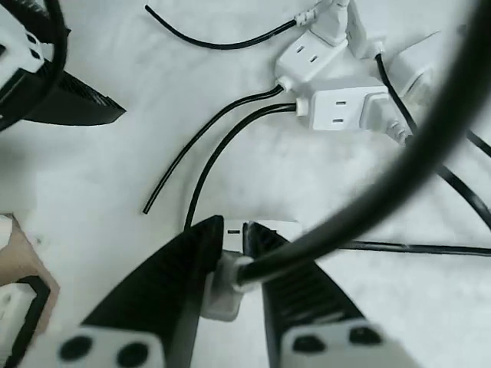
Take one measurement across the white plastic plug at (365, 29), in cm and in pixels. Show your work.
Physical span ≈ 2.6 cm
Edges: (347, 29), (385, 29)
Span in pixels = 385 - 347 = 38 px
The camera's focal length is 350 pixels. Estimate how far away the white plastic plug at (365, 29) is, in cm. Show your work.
Distance from the camera = focal length × physical span / span in pixels = 350 × 2.6 / 38 = 23.9 cm
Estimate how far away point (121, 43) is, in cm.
28.2
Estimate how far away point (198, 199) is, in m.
0.23
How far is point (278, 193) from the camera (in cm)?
23.0
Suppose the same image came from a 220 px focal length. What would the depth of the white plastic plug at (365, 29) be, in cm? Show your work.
Distance from the camera = focal length × physical span / span in pixels = 220 × 2.6 / 38 = 15.1 cm
